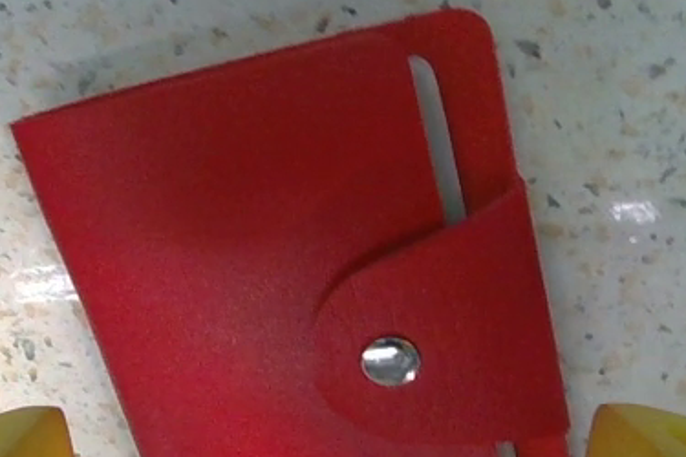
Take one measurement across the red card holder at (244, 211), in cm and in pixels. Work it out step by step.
Actual span ≈ 8.0 cm
Edge pixels: (116, 383), (540, 277)
Span in pixels = √((540 - 116)² + (383 - 277)²) = 437 px
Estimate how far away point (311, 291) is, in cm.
12.2
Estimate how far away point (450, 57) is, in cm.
11.5
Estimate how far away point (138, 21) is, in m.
0.127
